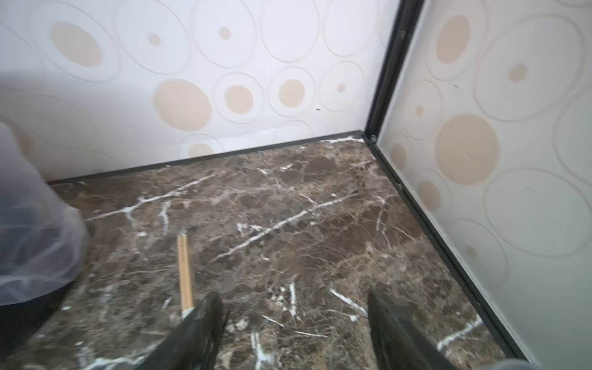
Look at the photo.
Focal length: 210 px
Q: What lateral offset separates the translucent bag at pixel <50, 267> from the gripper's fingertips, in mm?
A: Estimate: 310 mm to the left.
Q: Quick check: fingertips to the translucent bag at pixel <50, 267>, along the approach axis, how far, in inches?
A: The translucent bag at pixel <50, 267>: 4.9 in.
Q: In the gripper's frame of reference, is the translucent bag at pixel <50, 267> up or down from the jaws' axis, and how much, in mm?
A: Move 116 mm down.
